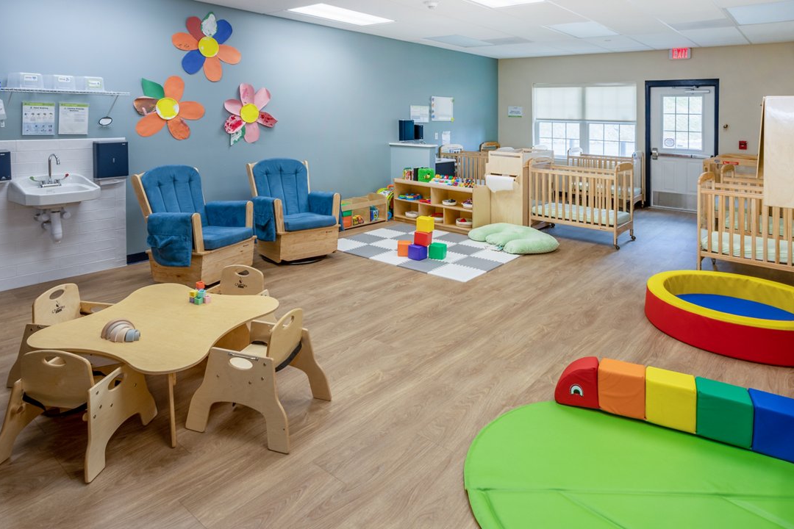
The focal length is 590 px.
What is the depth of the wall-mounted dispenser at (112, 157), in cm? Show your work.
Opposite edges: (110, 140), (110, 178)
Physical size ≈ 32.0 cm
Size in pixels = 178 - 140 = 38 px
Distance from the camera = focal length × physical size / size in pixels = 590 × 32.0 / 38 = 496.8 cm
